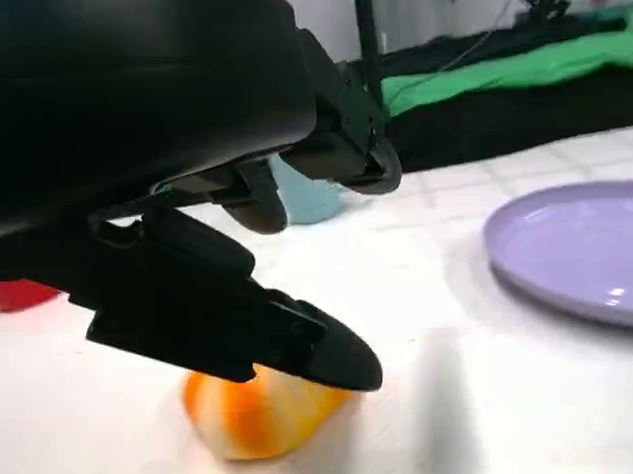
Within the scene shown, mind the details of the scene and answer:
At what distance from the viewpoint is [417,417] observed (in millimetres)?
214

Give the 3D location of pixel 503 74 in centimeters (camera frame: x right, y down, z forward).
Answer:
(27.7, -24.2, 58.4)

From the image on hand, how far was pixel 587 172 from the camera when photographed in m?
0.449

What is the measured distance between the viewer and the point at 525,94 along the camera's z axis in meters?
0.553

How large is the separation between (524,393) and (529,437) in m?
0.027

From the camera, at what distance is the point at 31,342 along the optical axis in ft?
1.241

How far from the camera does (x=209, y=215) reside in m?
0.598

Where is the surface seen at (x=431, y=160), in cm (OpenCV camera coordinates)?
(17.0, -11.4, 58.8)

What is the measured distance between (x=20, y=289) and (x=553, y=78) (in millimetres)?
716

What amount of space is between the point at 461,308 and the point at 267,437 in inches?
6.37

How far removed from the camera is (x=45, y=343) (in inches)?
14.66

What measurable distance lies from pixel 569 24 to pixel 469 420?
0.935m

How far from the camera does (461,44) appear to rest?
0.900m

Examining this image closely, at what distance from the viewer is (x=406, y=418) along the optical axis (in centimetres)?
21.6

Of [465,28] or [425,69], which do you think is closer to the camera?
[425,69]

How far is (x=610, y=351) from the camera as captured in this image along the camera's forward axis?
224 millimetres

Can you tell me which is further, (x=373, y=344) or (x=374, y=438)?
(x=373, y=344)

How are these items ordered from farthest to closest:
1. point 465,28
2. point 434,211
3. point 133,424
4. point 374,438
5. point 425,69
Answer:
1. point 465,28
2. point 425,69
3. point 434,211
4. point 133,424
5. point 374,438

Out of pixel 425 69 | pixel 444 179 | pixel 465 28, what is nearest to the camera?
pixel 444 179

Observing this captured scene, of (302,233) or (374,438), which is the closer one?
(374,438)

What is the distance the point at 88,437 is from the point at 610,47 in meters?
0.792

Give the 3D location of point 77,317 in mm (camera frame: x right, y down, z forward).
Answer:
(-242, 82, 405)

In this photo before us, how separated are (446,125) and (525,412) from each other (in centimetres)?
46.1
